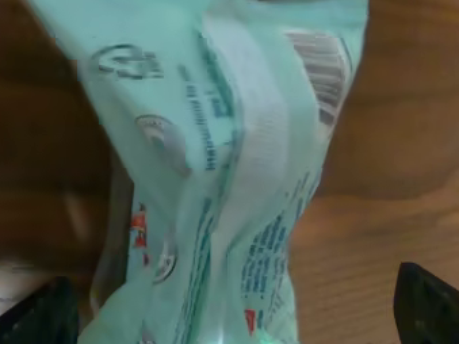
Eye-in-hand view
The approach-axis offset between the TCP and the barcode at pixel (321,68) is 1.0 in.
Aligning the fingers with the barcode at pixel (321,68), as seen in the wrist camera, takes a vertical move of 1.9 in up.
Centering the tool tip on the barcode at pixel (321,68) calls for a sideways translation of 0.8 in right.
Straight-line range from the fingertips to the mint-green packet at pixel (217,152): 1.5 in.
